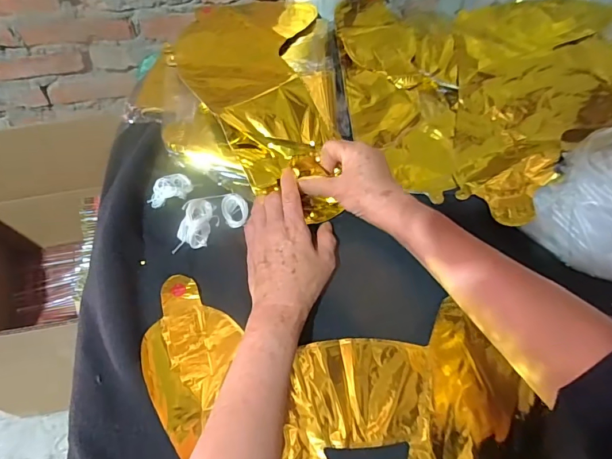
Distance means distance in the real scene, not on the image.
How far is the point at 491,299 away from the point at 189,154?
376 millimetres

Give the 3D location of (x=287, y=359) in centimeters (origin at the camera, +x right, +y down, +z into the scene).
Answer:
(-1.7, 11.0, 35.4)

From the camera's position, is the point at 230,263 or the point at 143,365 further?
the point at 230,263

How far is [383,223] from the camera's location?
41.3 cm

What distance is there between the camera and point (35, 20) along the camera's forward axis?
71.9 cm

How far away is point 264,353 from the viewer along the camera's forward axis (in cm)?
34.5

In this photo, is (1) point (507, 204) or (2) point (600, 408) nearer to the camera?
(2) point (600, 408)

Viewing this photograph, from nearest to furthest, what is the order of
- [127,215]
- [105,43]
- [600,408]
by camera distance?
1. [600,408]
2. [127,215]
3. [105,43]

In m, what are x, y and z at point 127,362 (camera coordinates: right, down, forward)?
(-0.174, 0.129, 0.389)

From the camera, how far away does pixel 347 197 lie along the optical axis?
441 millimetres

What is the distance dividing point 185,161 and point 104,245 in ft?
0.485

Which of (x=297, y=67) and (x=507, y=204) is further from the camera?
(x=297, y=67)

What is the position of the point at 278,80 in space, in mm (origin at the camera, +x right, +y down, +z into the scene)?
(-38, -201, 556)

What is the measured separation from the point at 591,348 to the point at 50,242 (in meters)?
1.124

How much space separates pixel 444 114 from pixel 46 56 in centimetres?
75.1

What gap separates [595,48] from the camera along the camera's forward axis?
595 millimetres

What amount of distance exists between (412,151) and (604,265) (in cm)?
23.1

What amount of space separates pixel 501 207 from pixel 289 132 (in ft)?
0.855

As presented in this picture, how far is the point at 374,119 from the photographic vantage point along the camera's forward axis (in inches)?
21.73

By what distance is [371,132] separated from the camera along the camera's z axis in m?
0.546

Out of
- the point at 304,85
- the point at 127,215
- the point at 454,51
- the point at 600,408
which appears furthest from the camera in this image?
the point at 454,51

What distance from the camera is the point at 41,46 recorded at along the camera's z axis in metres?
0.761

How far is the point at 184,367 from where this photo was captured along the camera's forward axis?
0.392 meters
